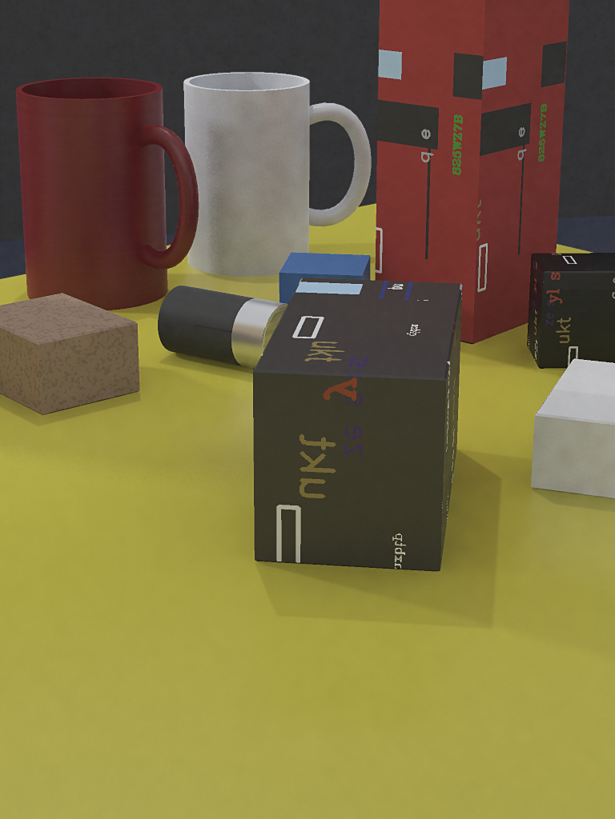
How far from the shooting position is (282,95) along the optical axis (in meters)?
0.933

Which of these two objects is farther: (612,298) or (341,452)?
(612,298)

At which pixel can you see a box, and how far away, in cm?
(66,353), 73.7 cm

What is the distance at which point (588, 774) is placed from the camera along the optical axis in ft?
1.520

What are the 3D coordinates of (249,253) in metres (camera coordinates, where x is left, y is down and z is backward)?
(0.033, -0.089, -0.957)

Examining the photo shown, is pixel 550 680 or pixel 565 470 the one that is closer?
pixel 550 680

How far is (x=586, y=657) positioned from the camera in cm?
52.8

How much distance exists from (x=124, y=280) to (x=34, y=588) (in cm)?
34.4

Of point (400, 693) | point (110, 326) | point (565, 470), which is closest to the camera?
point (400, 693)

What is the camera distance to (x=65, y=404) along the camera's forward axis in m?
0.744

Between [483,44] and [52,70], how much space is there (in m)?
2.800

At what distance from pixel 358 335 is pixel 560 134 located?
29.5 centimetres

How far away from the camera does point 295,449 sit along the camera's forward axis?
578 millimetres

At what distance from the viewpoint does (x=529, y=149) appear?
838mm

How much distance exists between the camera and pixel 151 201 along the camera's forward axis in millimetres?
893

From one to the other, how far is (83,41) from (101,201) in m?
2.692

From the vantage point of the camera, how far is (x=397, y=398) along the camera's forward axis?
567 millimetres

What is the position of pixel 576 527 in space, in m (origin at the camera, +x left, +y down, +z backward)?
(-0.100, 0.044, -0.624)
